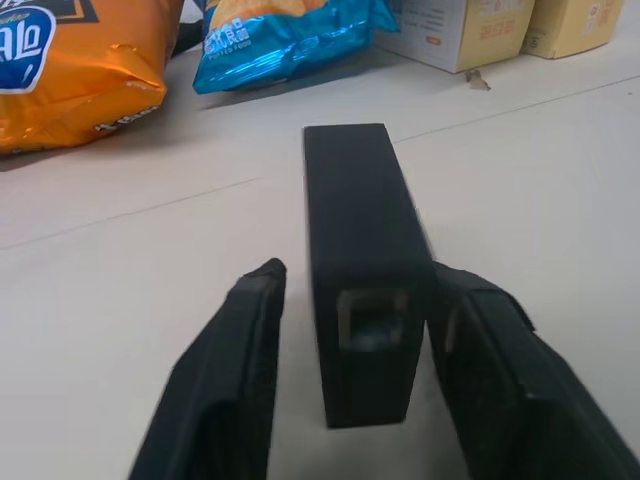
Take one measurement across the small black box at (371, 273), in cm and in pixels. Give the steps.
True span ≈ 2.3 cm
Opposite edges: (311, 278), (435, 269)
Span in pixels = √((435 - 311)² + (278 - 269)²) = 124 px
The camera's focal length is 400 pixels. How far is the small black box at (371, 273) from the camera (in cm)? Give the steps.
Depth = focal length × true span / span in pixels = 400 × 2.3 / 124 = 7.4 cm
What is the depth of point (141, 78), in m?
0.199
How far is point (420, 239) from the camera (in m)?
0.079
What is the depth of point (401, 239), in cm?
7.9
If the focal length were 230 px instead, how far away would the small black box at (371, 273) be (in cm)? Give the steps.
Depth = focal length × true span / span in pixels = 230 × 2.3 / 124 = 4.3 cm
